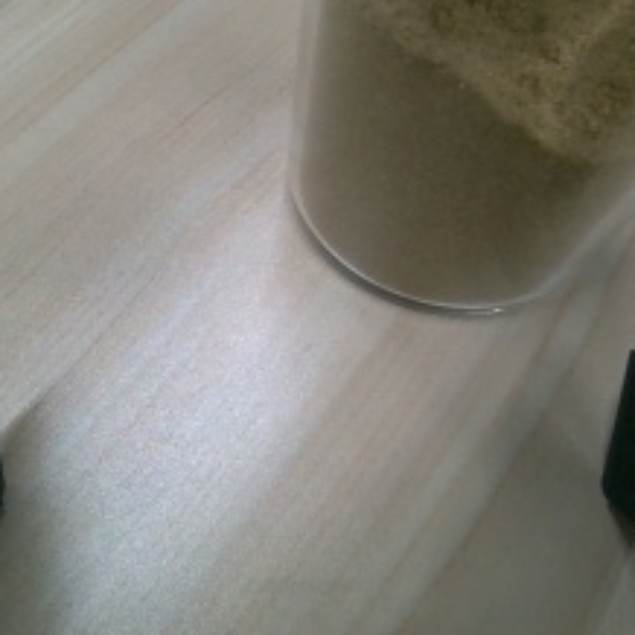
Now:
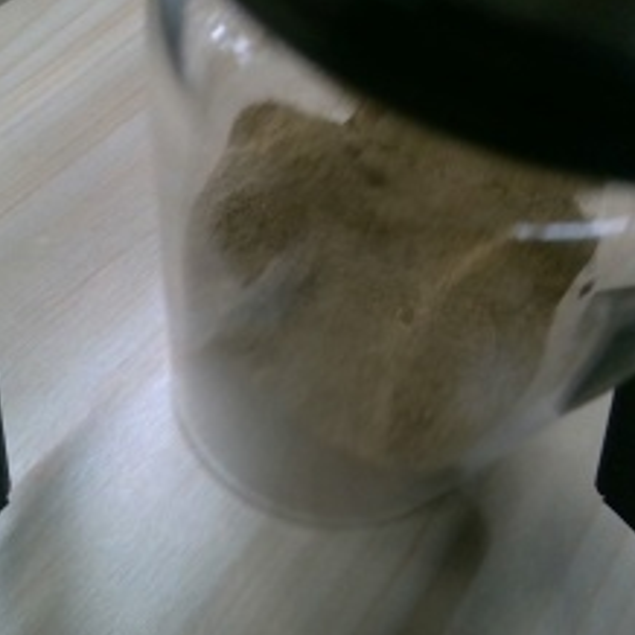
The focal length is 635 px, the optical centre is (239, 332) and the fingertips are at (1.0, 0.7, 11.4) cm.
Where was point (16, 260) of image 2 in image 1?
[119, 102]
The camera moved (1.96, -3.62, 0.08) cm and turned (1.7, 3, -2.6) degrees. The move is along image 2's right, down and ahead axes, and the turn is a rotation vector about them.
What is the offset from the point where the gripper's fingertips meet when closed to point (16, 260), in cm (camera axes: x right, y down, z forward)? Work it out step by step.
Same point in image 1: (119, 102)
Lens distortion: small
With the camera's turn undone = (119, 102) rotated by (-1.7, -3, 2.6) degrees = (96, 115)
Parallax in y = 115 - 260 = -145 px
Pixels from centre = 115 - 332 = -217 px
Depth = (focal length · move down - pixels from centre · move ahead) / parallax = (635 · (-3.62) - (-217) · 0.08) / (-145) = (-2298.7 - (-17.36)) / (-145) = -2281.34 / (-145) = 15.7 cm
Right of the camera = (x - centre x) · depth / focal length = (16 - 239) · 15.7 / 635 = -5.5 cm
Down from the camera = (y - centre y) · depth / focal length = (260 - 332) · 15.7 / 635 = -1.8 cm
Offset = (right, down, depth) - fingertips = (-5.5, -1.8, 15.7) - (1.0, 0.7, 11.4) = (-6.5, -2.5, 4.3) cm
Is that point where the fingertips would close? no
